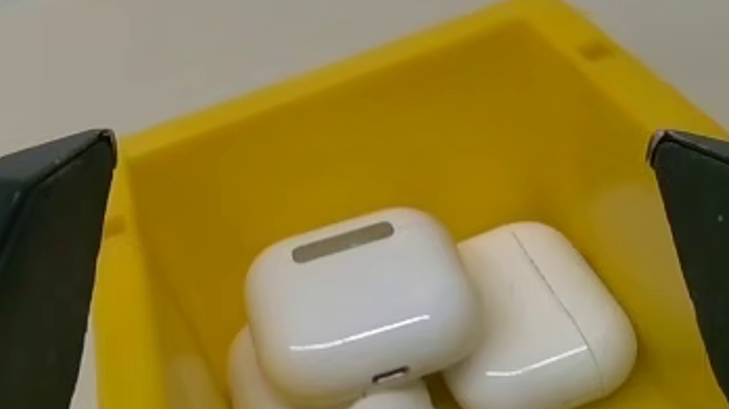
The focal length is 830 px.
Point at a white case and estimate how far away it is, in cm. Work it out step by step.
Position in the image: (362, 303)
Edge pixels: (254, 341), (462, 272)
Size in the image = sqrt((462 - 254)**2 + (341 - 272)**2) = 219 px
Actual size ~ 4.8 cm
Distance from the camera = focal length * actual size / size in the image = 830 * 4.8 / 219 = 18.2 cm
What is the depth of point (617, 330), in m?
0.18
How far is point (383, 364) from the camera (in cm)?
16.9
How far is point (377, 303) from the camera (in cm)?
17.7
